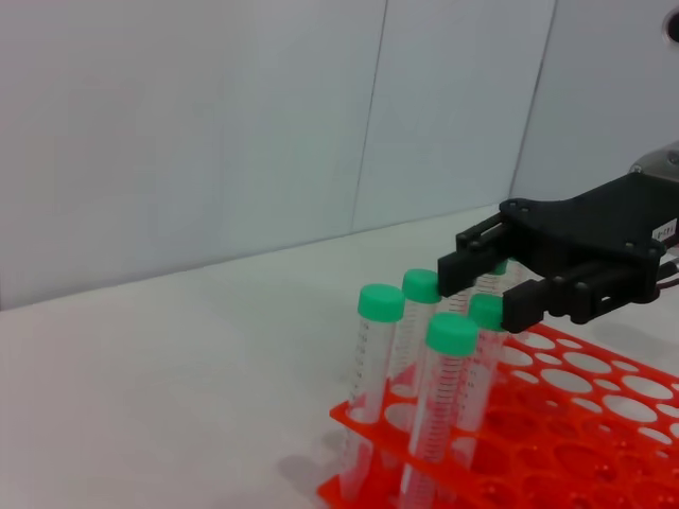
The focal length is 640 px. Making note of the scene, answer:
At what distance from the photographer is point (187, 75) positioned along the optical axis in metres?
0.526

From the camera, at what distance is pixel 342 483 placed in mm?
329

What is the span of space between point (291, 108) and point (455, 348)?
1.314ft

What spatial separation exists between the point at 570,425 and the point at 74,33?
1.321 feet

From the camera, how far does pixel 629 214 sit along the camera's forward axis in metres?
0.310

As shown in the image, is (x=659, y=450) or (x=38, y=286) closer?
(x=659, y=450)

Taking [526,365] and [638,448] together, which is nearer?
[638,448]

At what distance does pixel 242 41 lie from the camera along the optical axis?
55.3 cm

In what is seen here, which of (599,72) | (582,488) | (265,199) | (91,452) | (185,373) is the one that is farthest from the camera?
(599,72)

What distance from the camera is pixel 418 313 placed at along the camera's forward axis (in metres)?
0.325

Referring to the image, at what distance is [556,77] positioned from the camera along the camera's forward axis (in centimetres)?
94.5

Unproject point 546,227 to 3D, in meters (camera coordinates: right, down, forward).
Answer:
(0.103, -0.014, 0.312)

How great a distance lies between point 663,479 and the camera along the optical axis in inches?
12.05

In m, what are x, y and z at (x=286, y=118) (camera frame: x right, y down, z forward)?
(-0.043, -0.133, 0.619)

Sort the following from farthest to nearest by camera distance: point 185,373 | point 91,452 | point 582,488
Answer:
point 185,373 > point 91,452 > point 582,488

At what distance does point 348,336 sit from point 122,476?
0.223 meters

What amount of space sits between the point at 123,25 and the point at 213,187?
6.24 inches

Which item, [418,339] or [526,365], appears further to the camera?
[526,365]

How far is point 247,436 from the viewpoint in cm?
37.7

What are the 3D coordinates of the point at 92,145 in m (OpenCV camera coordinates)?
(-0.179, -0.083, 0.487)

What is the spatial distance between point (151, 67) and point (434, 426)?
35.8 cm

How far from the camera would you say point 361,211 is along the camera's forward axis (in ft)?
2.486

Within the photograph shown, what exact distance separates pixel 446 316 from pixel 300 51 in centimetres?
39.6
